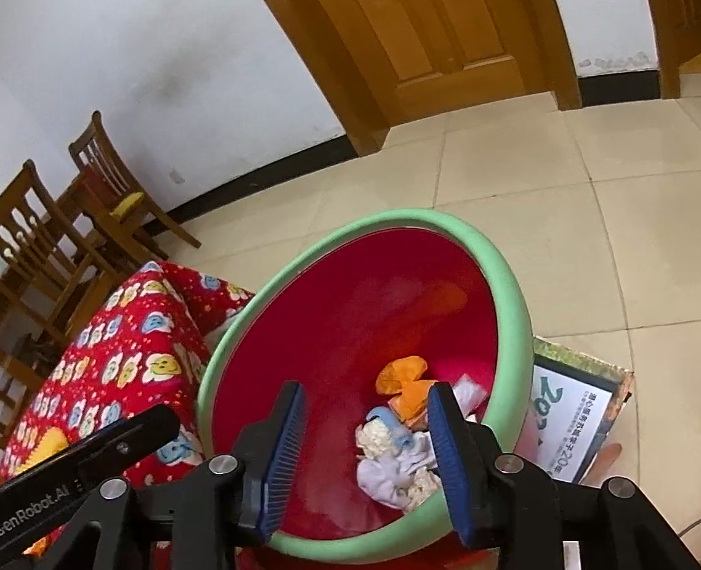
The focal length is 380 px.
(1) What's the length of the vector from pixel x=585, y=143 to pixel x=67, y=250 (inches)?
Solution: 74.1
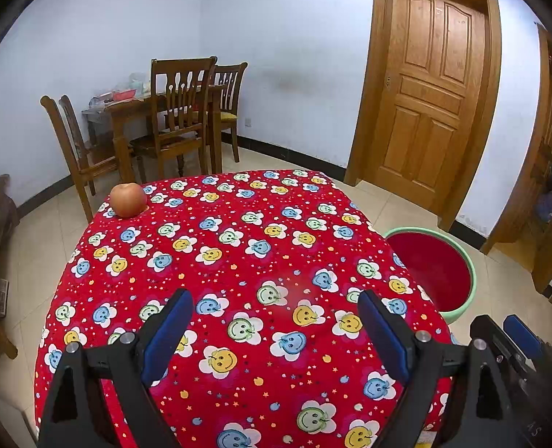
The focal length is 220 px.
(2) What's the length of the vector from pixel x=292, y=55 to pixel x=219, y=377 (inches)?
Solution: 81.7
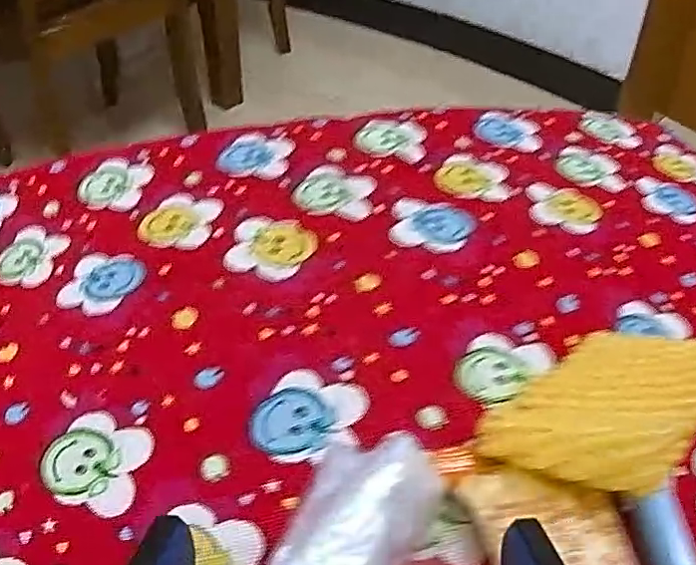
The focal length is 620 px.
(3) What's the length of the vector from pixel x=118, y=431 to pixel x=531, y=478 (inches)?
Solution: 5.2
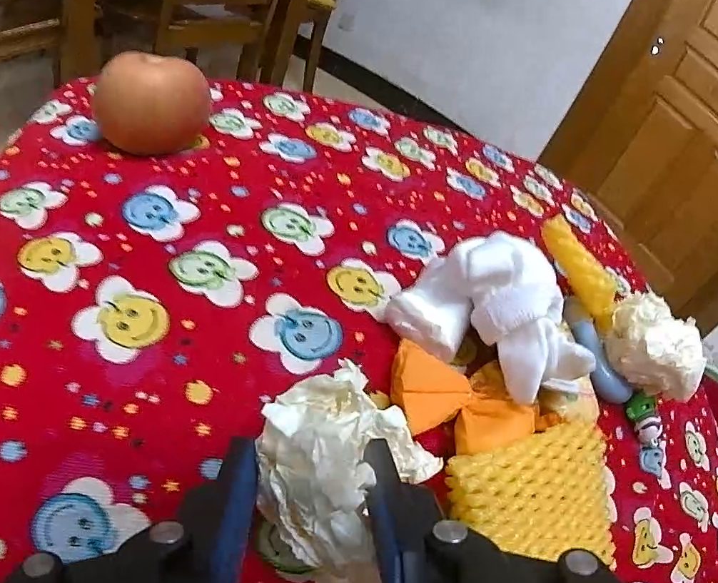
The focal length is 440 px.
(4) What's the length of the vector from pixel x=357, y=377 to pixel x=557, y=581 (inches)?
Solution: 3.1
